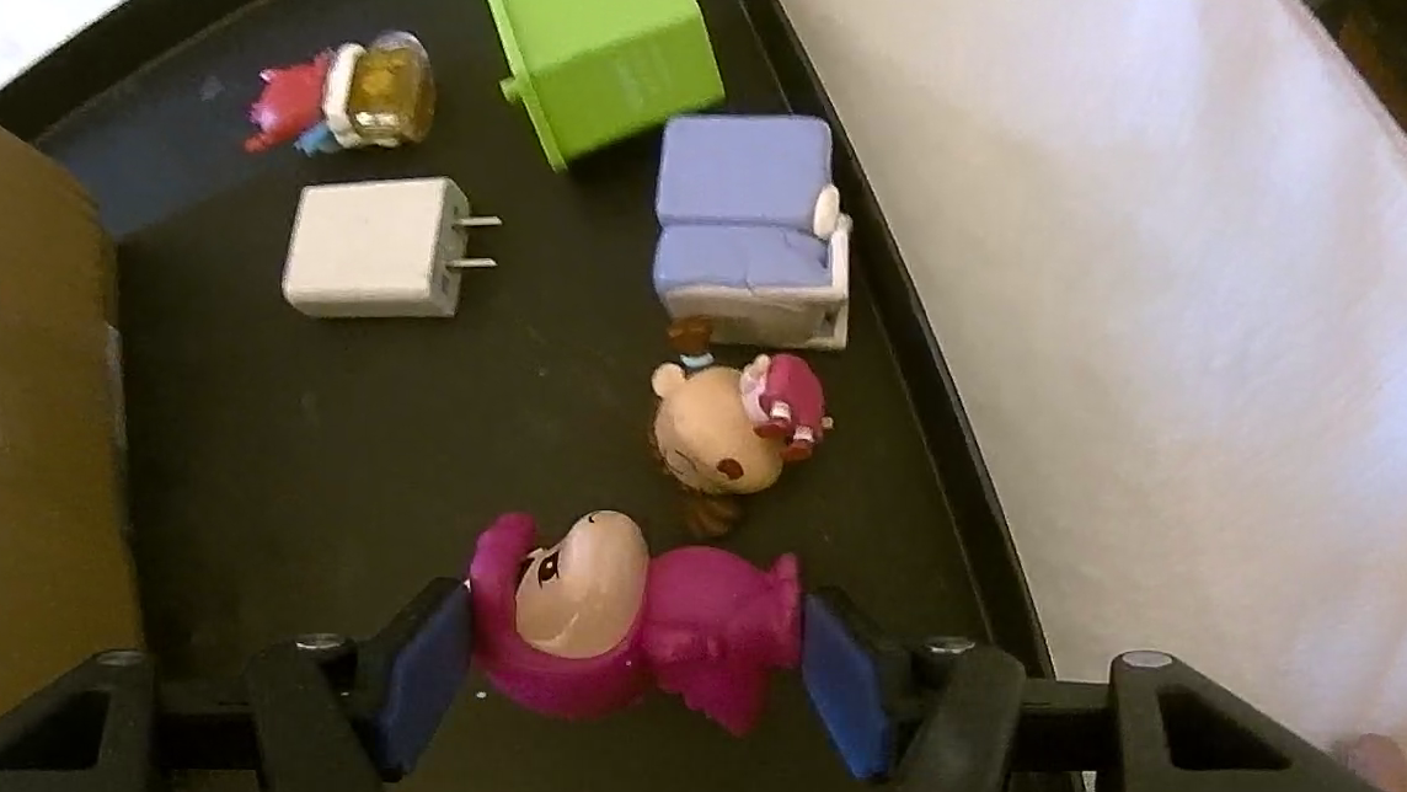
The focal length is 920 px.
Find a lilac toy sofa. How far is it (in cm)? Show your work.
Location: (745, 235)
Opposite edges: (750, 344), (754, 116)
Span in the image = √((754 - 750)² + (344 - 116)²) = 228 px
Real span ≈ 5.0 cm
Distance = focal length × real span / span in the image = 920 × 5.0 / 228 = 20.2 cm
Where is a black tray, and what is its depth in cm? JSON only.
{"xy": [242, 469], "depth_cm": 23.7}
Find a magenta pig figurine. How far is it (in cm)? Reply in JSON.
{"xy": [621, 620], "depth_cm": 12.6}
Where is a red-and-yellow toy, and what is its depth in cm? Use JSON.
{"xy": [351, 105], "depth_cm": 23.9}
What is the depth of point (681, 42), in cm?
20.3
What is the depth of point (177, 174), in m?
0.277
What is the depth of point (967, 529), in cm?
18.6
